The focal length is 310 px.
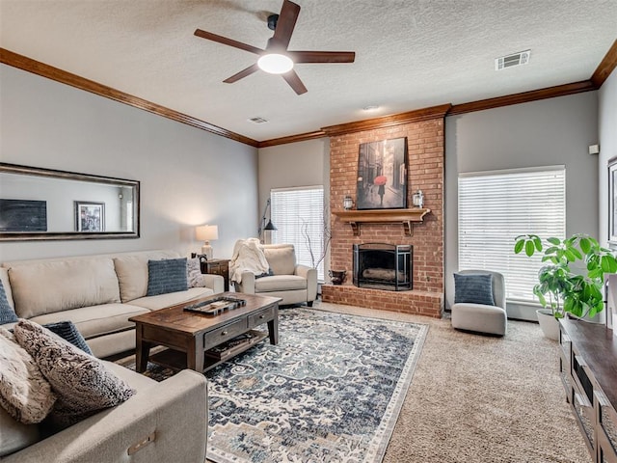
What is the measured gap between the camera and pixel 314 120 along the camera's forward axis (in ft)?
16.4

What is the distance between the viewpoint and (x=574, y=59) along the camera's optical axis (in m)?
3.16

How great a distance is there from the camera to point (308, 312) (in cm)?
457

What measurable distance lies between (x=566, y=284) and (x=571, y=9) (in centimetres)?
239

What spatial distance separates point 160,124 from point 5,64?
5.41ft

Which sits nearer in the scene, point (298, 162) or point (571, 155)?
point (571, 155)

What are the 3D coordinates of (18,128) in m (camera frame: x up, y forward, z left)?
(1.01, 3.09, 2.84)

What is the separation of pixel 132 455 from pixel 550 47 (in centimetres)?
426

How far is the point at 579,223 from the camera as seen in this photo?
378 centimetres

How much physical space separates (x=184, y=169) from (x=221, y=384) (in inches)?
132

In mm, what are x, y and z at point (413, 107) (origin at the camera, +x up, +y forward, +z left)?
(1769, 4496, -1493)

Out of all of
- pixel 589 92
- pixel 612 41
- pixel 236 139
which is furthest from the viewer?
pixel 236 139

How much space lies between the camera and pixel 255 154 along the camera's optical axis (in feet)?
20.6

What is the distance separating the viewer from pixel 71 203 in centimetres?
350

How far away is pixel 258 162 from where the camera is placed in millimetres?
6324

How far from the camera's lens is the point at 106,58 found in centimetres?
308

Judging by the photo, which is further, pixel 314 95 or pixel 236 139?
pixel 236 139

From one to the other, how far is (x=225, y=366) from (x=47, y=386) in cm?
184

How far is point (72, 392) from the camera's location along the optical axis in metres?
1.10

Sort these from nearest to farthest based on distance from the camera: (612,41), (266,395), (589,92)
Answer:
1. (266,395)
2. (612,41)
3. (589,92)

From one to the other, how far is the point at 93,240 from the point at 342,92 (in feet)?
11.4

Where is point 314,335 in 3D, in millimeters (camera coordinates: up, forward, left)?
(-1186, 3605, -72)

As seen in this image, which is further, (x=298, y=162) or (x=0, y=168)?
(x=298, y=162)
